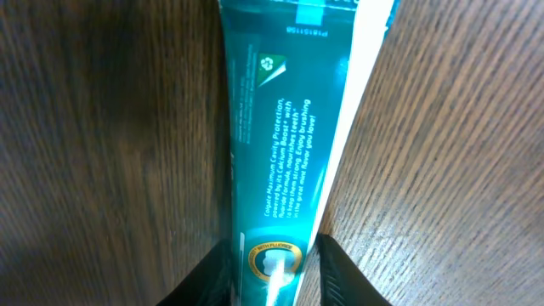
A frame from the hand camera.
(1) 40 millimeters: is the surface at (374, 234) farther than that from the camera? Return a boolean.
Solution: true
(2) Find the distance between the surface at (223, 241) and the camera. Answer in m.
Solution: 0.087 meters
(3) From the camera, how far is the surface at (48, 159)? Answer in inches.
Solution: 3.4 inches
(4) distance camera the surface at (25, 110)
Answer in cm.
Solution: 7.7 centimeters
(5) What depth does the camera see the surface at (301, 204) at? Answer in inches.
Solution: 2.7 inches
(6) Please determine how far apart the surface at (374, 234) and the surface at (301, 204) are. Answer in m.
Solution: 0.040 meters
